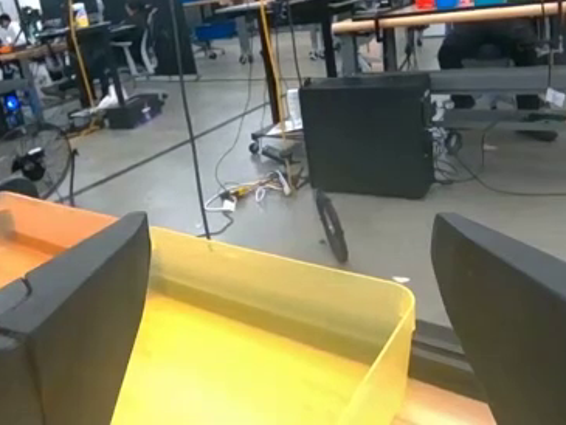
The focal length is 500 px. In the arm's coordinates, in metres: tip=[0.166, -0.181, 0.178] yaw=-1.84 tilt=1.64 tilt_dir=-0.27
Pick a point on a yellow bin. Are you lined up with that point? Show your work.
Yellow bin: at (267, 331)
Spot straight below the gripper: below the picture
Error right in the picture ≈ -0.022 m
Error up in the picture ≈ 0.227 m
Picture right, in the arm's axes = (cos(yaw), sin(yaw)) = (cos(-1.84), sin(-1.84)) = (-0.266, -0.964)
Picture up, in the arm's axes = (-sin(yaw), cos(yaw)) = (0.964, -0.266)
Move = error right * picture right + error up * picture up = -0.022 * (-0.266, -0.964) + 0.227 * (0.964, -0.266) = (0.225, -0.039) m
Goal = tip + move = (0.166, -0.181) + (0.225, -0.039) = (0.391, -0.220) m
Distance to move = sqrt(0.225^2 + (-0.039)^2) = 0.228 m
Lined up (within 0.02 m)? 0.228 >= 0.02, so no
